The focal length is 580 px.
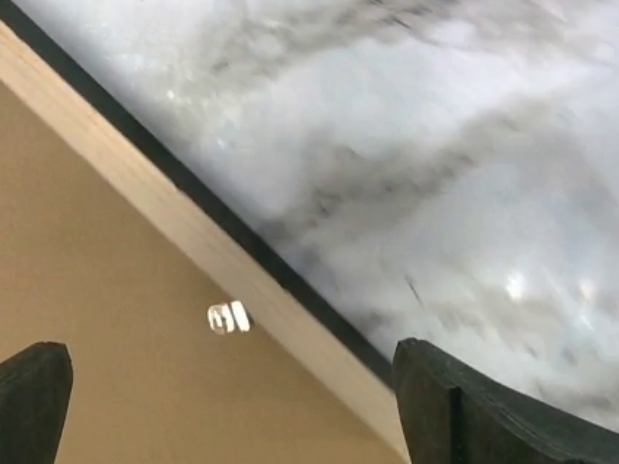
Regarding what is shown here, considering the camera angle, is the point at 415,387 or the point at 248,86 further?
the point at 248,86

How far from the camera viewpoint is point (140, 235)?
0.203 metres

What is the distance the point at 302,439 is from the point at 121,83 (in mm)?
145

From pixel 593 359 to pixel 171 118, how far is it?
163 mm

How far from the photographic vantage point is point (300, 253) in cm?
20.1

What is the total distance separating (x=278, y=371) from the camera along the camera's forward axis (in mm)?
210

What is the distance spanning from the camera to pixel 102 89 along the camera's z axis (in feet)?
0.633

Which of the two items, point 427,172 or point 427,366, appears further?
point 427,172

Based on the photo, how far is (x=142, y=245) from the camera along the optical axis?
0.204 m

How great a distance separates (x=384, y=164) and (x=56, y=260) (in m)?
0.126

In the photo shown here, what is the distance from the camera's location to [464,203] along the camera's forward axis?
0.621ft

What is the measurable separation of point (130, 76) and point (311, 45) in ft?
0.200

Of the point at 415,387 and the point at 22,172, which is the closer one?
the point at 415,387

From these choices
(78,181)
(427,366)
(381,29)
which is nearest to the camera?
(427,366)

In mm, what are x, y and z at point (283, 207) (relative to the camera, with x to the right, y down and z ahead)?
(-9, -8, 197)

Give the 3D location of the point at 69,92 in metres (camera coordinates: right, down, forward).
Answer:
(-0.077, -0.045, 0.181)

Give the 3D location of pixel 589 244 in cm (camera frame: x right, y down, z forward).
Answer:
(8.7, 0.4, 18.8)

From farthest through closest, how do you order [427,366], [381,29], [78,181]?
[78,181] > [381,29] > [427,366]

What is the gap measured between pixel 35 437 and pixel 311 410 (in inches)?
4.54

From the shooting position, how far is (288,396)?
0.211 m

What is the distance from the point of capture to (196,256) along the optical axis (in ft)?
0.630

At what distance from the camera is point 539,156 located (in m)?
0.183

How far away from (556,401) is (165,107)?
0.169m
